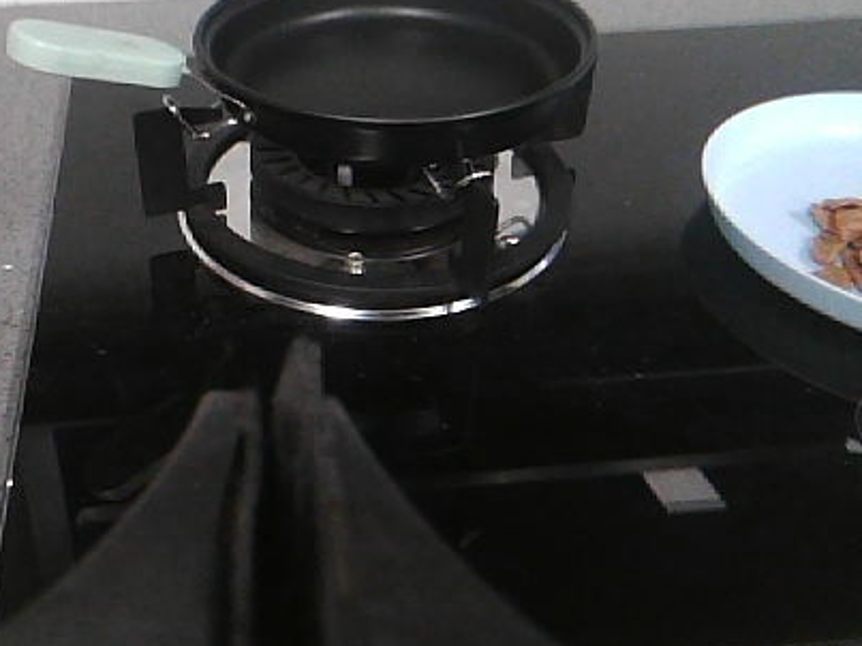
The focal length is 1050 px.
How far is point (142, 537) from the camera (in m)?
0.085
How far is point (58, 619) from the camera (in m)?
0.070
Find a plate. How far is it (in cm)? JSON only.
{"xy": [796, 150], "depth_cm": 49.9}
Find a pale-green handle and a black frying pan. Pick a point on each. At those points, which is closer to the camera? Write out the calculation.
Pale-green handle: at (78, 52), depth ≈ 36.0 cm
Black frying pan: at (392, 63), depth ≈ 48.6 cm
Comparison: 36.0 < 48.6
Closer: pale-green handle
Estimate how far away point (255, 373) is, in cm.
39.7
